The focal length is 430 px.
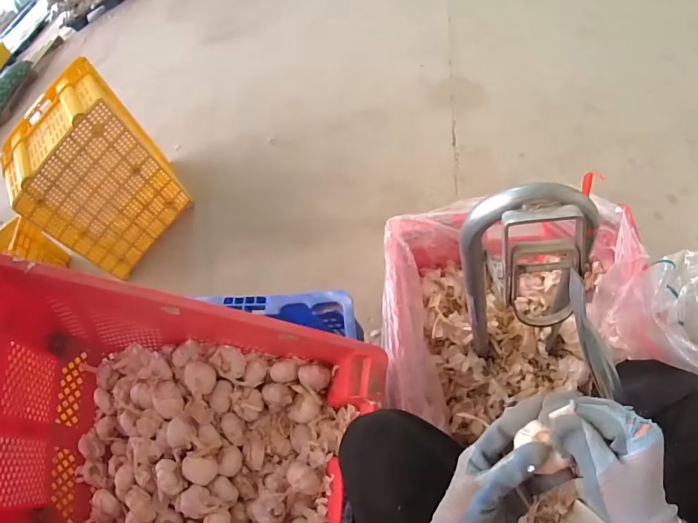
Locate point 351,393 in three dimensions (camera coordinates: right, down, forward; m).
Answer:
(0.000, 0.176, 0.566)

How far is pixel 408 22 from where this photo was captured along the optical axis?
55.65 inches

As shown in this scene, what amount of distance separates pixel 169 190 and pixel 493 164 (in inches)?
34.88

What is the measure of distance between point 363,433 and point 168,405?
32.0cm

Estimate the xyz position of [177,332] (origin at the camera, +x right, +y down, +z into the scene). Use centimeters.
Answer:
(-27.2, 10.0, 63.2)

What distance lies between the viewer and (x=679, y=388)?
372mm

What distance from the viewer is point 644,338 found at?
0.532 metres

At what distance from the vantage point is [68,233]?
3.096 ft

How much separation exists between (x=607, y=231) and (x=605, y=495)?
1.547 feet

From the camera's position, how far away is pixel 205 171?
1.312m

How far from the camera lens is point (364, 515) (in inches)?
16.11

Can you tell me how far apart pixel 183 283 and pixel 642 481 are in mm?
1126

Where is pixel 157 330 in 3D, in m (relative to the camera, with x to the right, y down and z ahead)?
(-0.301, 0.094, 0.619)

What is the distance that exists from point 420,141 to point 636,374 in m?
0.832

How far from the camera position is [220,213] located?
123.0 centimetres

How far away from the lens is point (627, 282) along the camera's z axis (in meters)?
0.572

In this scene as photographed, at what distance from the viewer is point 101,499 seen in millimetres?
509
